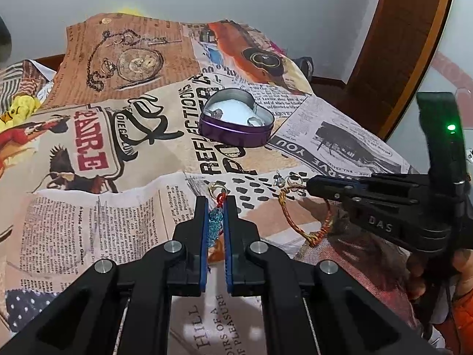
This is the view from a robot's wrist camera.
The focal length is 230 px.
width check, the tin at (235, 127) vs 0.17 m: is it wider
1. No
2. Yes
1
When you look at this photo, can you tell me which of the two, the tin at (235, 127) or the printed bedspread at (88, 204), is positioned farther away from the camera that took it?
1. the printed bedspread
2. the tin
2
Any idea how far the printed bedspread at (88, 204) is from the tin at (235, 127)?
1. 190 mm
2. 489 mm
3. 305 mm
1
